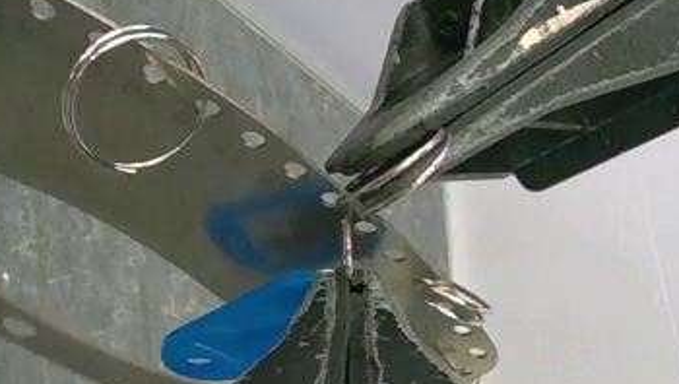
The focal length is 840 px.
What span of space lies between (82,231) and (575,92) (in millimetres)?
485

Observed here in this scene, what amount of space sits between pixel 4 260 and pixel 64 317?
54 millimetres

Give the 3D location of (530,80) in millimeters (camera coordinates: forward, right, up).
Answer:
(160, 37, 21)

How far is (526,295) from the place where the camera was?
0.964m

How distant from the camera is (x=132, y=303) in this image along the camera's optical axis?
604mm

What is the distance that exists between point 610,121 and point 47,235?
45.0cm

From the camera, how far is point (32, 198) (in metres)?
0.567

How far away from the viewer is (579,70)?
16.2cm

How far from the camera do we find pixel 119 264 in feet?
1.990

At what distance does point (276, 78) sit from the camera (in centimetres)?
86.0

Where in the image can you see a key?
(235, 328)

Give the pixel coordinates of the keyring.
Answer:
[68, 113]

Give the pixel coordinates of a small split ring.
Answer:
[400,167]

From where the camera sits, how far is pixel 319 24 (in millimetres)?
969

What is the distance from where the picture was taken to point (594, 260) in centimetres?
92.9

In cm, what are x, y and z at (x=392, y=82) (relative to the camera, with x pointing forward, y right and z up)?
(18.8, 1.2, 2.5)

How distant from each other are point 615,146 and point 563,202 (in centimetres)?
80.8
